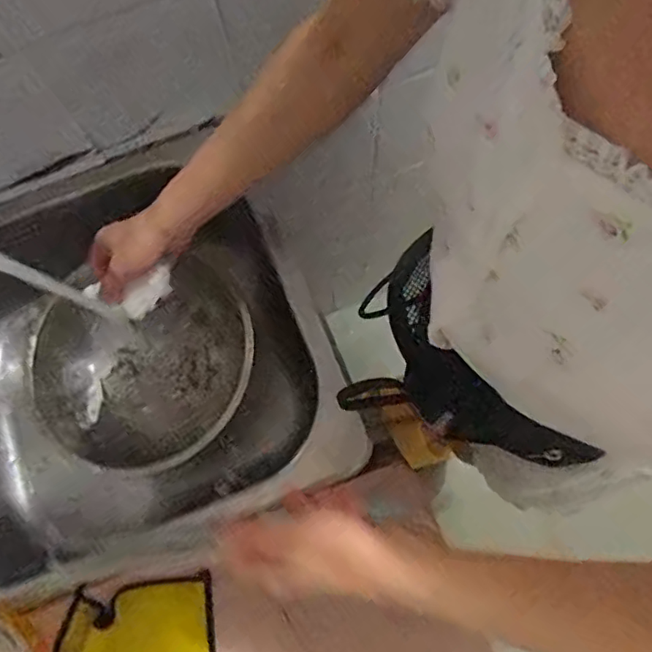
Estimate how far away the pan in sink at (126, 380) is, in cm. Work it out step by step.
Edges: (31, 362), (253, 362)
Real span ~ 21.3 cm
Apparent span = 253 - 31 = 222 px
Focal length ~ 570 px
Depth = focal length * real span / apparent span = 570 * 21.3 / 222 = 54.7 cm
